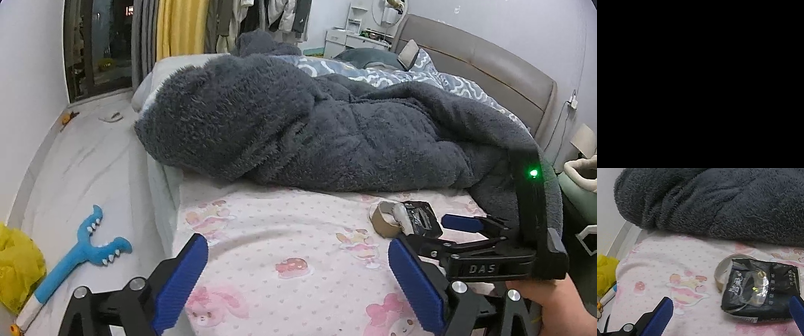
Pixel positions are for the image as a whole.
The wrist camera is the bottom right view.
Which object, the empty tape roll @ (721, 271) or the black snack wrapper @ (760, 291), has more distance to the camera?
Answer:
The empty tape roll, it's more distant.
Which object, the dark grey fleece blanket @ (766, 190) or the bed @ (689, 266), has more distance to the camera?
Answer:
The bed, it's more distant.
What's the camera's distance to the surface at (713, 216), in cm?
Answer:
About 20.1 cm.
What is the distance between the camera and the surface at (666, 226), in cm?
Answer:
Depth: 24.9 cm.
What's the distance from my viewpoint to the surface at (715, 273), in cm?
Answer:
Estimated at 15.7 cm.
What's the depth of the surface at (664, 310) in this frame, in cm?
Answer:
The camera is 10.4 cm from the surface at (664, 310).
